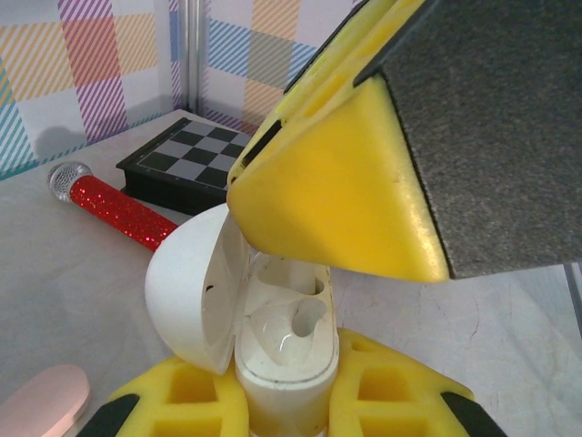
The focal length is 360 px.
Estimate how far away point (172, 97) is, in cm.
73.3
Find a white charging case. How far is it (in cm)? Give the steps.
Position in the image: (216, 302)
Edges: (173, 231), (329, 389)
Apparent span = √((329 − 173)² + (389 − 231)²) = 222 px
Real span ≈ 4.1 cm
Depth = focal length × real span / apparent span = 360 × 4.1 / 222 = 6.6 cm
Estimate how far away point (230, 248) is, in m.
0.075
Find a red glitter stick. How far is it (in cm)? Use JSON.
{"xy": [74, 184], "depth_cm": 40.8}
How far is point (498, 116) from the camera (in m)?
0.046
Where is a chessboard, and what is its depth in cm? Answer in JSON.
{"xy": [176, 172], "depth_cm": 45.8}
